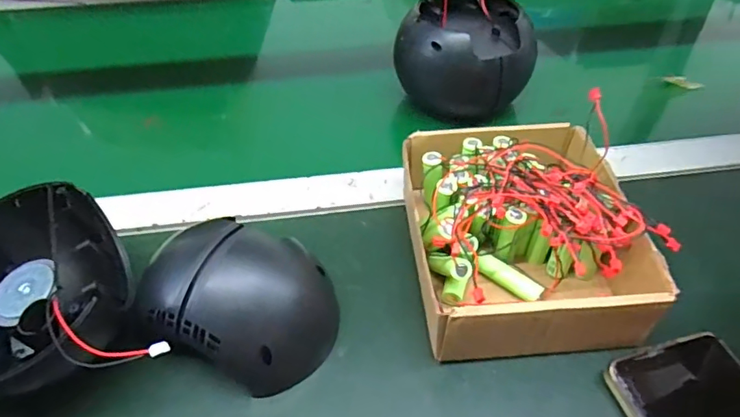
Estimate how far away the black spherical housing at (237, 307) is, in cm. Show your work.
Opposite edges: (160, 247), (330, 353)
Actual size ≈ 12.4 cm
Size in the image = √((330 − 160)² + (353 − 247)²) = 200 px
Focal length ≈ 510 px
Distance from the camera = focal length × actual size ÷ size in the image = 510 × 12.4 ÷ 200 = 31.6 cm
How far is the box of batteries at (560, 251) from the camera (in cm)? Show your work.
Opposite edges: (419, 289), (678, 242)
Actual size ≈ 18.0 cm
Size in the image = √((678 − 419)² + (289 − 242)²) = 263 px
Distance from the camera = focal length × actual size ÷ size in the image = 510 × 18.0 ÷ 263 = 34.9 cm
